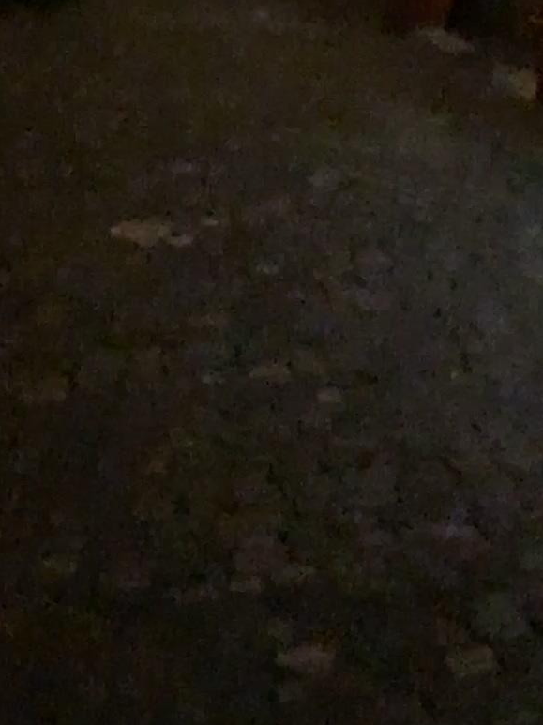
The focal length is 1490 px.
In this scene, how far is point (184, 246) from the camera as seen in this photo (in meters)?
4.23

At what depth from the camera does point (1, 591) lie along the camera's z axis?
2566 mm

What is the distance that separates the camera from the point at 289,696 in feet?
7.53

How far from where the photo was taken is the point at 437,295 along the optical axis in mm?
3921

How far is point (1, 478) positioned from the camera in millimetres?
2948

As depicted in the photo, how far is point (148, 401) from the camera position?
3286 millimetres

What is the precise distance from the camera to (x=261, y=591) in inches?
102

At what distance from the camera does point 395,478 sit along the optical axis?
2973mm
